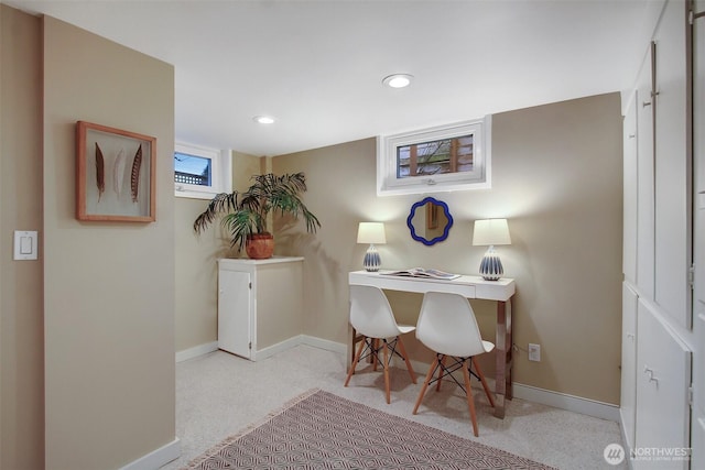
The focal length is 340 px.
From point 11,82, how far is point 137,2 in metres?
0.62

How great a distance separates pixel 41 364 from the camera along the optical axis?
4.84 feet

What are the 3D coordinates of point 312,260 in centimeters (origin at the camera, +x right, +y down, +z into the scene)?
(-46, 29, 385)

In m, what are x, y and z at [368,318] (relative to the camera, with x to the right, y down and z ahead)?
(0.12, 0.64, 2.58)

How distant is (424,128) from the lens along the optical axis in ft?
9.95

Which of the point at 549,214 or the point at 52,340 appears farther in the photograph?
the point at 549,214

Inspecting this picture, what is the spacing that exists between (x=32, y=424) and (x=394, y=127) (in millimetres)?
2956

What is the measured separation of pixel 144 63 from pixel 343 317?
2726mm

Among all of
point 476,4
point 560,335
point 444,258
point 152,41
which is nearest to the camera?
point 476,4

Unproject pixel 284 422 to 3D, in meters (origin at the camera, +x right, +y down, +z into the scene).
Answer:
(-0.45, 1.25, 2.26)

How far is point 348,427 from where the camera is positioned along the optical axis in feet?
7.17

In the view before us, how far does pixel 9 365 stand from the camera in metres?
1.40

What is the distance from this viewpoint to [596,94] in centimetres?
228

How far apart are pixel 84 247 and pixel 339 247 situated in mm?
2329

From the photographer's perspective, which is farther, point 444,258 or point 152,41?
point 444,258

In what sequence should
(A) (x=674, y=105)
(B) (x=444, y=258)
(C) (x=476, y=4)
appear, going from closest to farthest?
(A) (x=674, y=105) → (C) (x=476, y=4) → (B) (x=444, y=258)

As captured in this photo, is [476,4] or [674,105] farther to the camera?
[476,4]

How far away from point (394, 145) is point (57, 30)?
8.07ft

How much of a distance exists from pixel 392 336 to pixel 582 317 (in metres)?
1.33

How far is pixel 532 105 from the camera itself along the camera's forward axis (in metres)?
2.50

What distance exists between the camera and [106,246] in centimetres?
165

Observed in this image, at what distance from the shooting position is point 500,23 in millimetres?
1517

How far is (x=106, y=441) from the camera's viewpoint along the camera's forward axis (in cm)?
164
